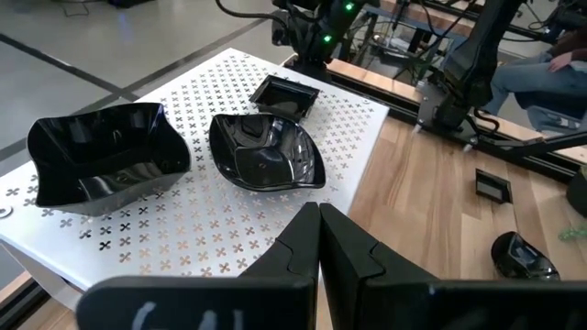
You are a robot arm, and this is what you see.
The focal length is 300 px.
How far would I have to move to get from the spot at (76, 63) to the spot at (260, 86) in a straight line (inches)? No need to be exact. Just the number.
95
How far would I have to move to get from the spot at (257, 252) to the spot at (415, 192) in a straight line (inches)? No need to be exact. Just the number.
15
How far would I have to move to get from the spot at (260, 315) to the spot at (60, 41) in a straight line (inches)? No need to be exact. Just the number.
119
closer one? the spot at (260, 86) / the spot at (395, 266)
spot at (395, 266)
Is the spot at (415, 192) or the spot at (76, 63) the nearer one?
spot at (415, 192)
